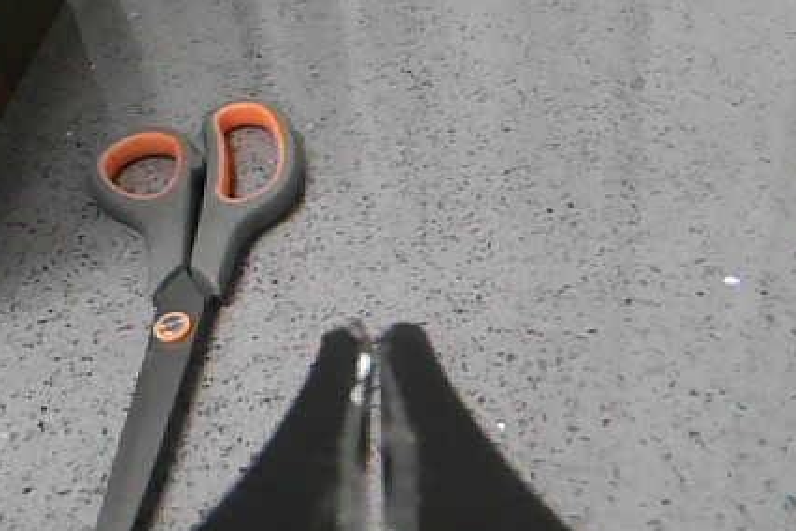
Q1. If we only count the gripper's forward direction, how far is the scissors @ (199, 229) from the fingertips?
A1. 173 mm more.

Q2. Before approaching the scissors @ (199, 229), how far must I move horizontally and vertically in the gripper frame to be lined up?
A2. It's 55 mm left and 61 mm down.

